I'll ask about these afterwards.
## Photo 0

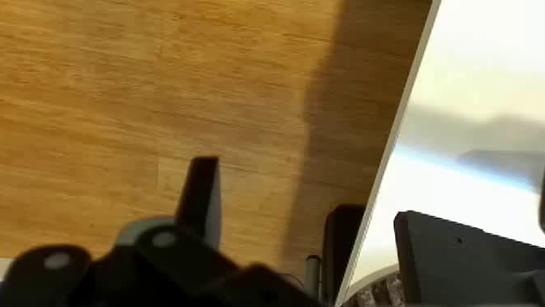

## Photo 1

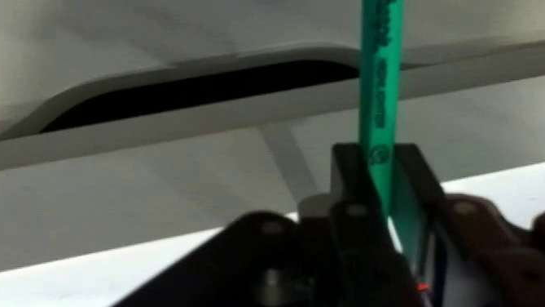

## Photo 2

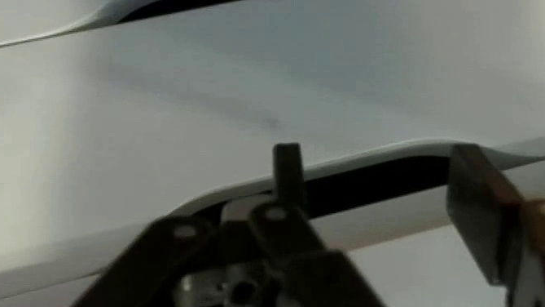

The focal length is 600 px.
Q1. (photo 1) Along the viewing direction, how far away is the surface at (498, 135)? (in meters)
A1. Around 0.2 m.

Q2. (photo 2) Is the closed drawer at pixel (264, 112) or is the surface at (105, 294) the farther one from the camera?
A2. The closed drawer at pixel (264, 112).

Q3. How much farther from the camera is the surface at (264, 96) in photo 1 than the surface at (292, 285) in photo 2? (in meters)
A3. 0.1 m.

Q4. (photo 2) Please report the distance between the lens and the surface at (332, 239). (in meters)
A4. Around 0.2 m.

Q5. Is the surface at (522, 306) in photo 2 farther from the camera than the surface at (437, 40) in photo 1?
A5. No.

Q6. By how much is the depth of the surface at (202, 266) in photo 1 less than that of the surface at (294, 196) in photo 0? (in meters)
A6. 1.5 m.

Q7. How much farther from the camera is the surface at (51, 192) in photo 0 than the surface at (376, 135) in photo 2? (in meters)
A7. 1.5 m.

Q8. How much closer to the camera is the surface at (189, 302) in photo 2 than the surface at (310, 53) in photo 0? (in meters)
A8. 1.3 m.

